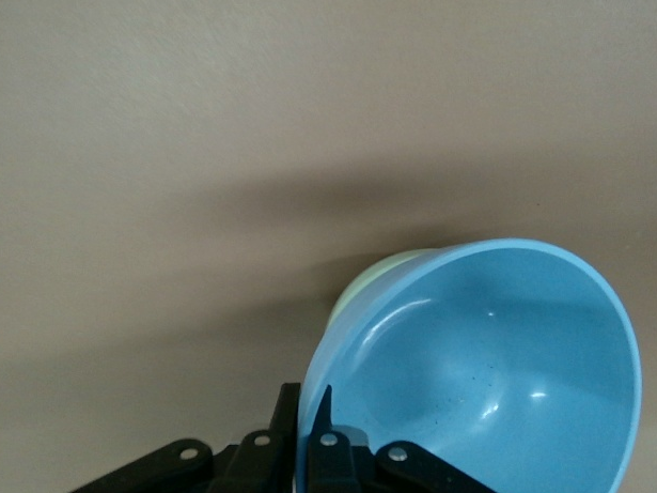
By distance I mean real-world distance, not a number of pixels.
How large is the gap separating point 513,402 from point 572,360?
1.23 inches

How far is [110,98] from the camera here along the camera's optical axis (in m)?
0.23

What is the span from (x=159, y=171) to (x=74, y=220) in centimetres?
5.9

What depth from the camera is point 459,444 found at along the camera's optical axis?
17.8 centimetres

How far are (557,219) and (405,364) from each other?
180 mm

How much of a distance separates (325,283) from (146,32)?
17.8 cm

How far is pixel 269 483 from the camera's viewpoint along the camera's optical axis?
0.10 m

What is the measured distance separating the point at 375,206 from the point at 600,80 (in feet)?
0.54

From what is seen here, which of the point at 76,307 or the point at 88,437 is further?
the point at 88,437

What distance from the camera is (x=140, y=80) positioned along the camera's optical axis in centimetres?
22.9

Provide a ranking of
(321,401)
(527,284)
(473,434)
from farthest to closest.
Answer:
(473,434) > (527,284) > (321,401)

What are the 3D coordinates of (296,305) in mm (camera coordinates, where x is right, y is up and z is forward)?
(-22, -40, 281)

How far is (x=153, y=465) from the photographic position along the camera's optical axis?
0.10 m

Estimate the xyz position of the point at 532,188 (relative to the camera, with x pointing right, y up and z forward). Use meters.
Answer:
(0.139, 0.039, 0.279)

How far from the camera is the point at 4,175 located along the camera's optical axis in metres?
0.23

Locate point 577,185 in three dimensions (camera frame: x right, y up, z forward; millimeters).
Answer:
(172, 42, 283)

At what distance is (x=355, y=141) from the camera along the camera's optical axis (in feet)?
0.83

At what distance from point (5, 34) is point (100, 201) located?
9.3 cm

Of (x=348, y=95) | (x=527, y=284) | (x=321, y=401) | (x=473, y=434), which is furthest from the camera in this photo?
(x=348, y=95)

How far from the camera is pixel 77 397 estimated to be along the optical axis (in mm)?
278

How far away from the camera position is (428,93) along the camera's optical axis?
252 mm

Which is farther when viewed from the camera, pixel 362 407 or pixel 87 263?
pixel 87 263
